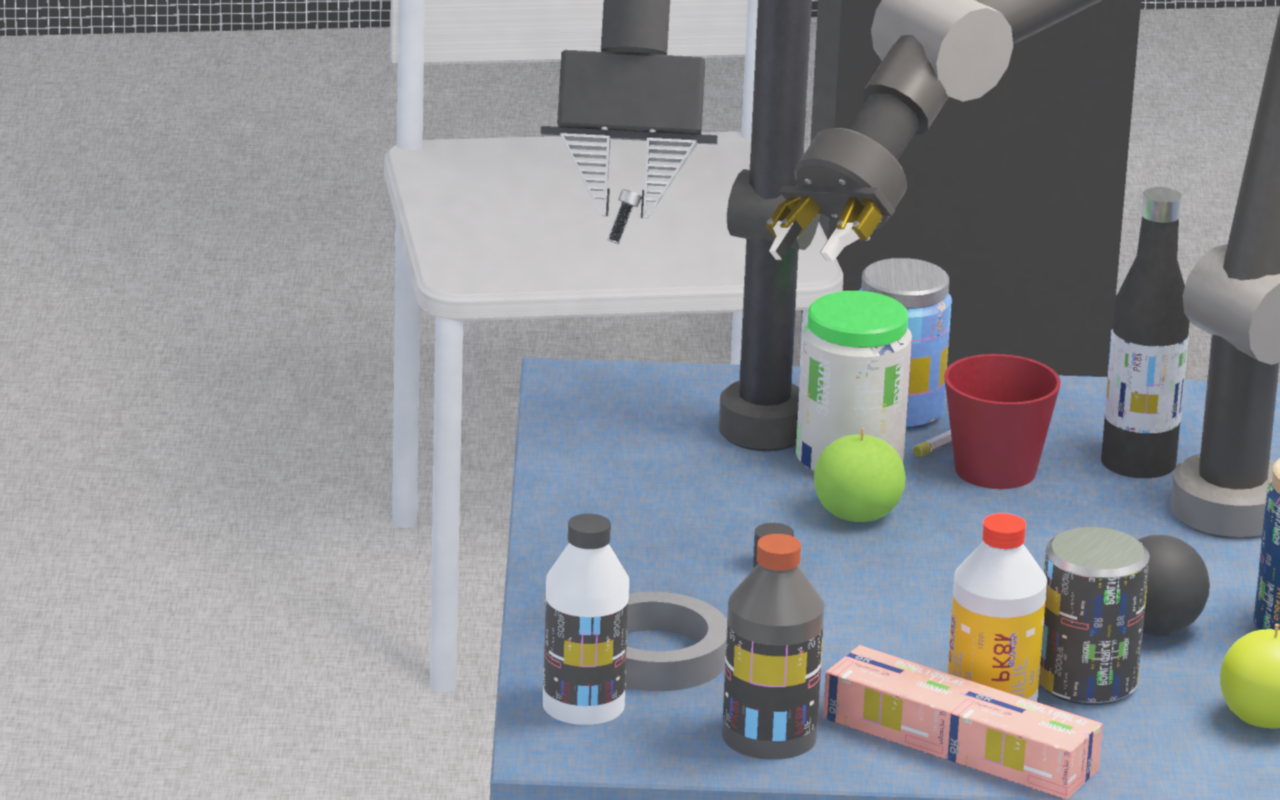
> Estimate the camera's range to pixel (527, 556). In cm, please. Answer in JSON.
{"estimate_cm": 350}
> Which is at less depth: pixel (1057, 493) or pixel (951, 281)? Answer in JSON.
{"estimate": "pixel (1057, 493)"}
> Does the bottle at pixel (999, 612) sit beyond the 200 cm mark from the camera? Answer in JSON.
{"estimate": true}
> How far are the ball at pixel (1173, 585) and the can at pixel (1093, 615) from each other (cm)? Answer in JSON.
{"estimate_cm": 11}
